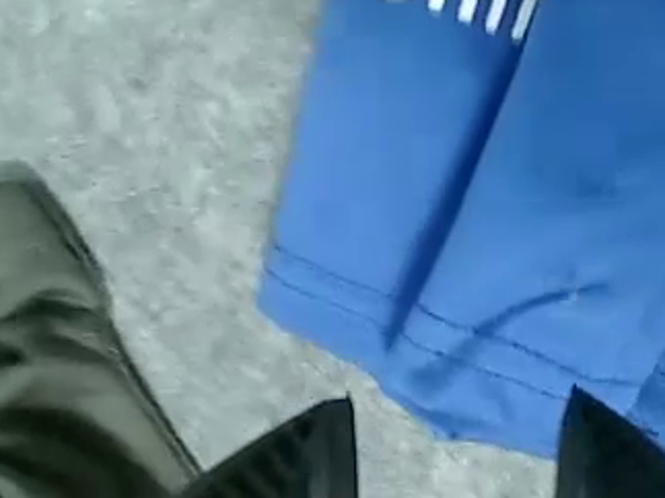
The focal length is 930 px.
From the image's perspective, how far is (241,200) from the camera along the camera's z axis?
9.00 inches

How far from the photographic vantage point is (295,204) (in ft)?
0.735

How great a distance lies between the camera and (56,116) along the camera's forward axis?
9.14 inches

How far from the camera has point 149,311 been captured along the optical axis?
9.55 inches

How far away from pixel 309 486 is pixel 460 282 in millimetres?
97

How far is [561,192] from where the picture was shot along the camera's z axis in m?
0.194

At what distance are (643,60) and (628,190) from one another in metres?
0.027

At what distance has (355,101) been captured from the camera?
8.36 inches

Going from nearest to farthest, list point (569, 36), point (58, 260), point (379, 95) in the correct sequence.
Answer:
point (569, 36), point (379, 95), point (58, 260)

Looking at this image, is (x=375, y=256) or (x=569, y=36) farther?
(x=375, y=256)

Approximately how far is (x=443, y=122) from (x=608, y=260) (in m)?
0.048

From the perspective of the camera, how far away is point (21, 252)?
23.0cm

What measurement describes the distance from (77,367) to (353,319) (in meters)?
0.069

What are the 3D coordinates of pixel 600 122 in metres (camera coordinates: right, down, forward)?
(0.055, -0.026, 0.188)

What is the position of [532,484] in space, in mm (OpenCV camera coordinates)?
(51, 61, 235)

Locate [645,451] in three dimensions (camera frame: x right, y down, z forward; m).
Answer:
(0.039, 0.025, 0.113)

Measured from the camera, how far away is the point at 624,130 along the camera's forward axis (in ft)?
0.615

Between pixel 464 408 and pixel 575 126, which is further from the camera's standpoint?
pixel 464 408

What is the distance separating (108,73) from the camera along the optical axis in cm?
22.7

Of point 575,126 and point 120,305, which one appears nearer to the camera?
point 575,126

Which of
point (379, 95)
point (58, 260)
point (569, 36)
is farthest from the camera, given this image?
point (58, 260)

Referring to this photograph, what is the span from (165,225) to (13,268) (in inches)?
1.46

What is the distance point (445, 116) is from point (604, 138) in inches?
1.44
